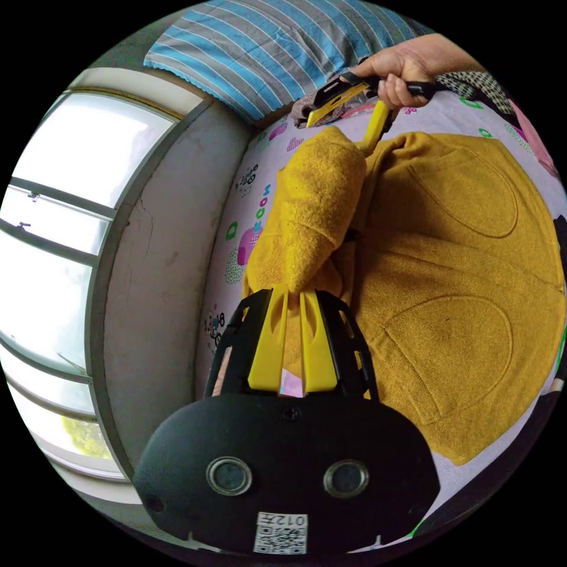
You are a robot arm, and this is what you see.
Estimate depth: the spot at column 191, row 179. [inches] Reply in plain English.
26.5 in.

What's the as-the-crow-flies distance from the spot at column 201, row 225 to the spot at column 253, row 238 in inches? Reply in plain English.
About 15.2 in apart.

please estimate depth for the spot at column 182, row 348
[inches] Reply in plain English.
Approximately 27.0 in.

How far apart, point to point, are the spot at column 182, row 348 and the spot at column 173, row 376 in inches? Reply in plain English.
About 6.0 in apart.

